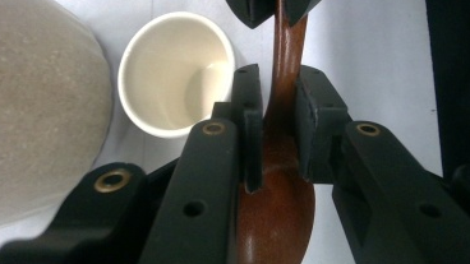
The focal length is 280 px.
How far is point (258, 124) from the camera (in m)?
0.08
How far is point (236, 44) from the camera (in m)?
0.21
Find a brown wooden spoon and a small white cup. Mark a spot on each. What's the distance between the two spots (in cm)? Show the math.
Brown wooden spoon: pixel (276, 211), depth: about 10.0 cm
Small white cup: pixel (178, 65), depth: about 18.0 cm
Offset across the image: about 8.8 cm
Depth offset = 18.0 - 10.0 = 8.0 cm
Total distance = sqrt(offset across the image^2 + depth offset^2) = sqrt(8.8^2 + 8.0^2) = 11.9 cm
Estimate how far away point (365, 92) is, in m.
0.18
